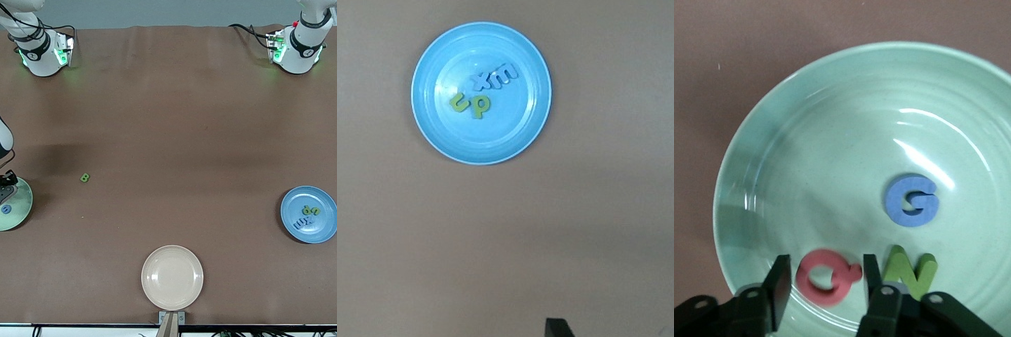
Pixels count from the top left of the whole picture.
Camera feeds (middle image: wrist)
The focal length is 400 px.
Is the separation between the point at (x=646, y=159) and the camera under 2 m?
Yes
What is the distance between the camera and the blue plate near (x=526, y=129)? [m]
I'd estimate 0.593 m.
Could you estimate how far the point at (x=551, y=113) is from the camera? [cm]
60.9 cm or so.
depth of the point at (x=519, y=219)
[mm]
I'd estimate 626 mm.
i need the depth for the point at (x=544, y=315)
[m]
The point at (x=544, y=315) sits about 0.650 m away.
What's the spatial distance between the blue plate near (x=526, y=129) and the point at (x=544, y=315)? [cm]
Around 30.2 cm, point to point.
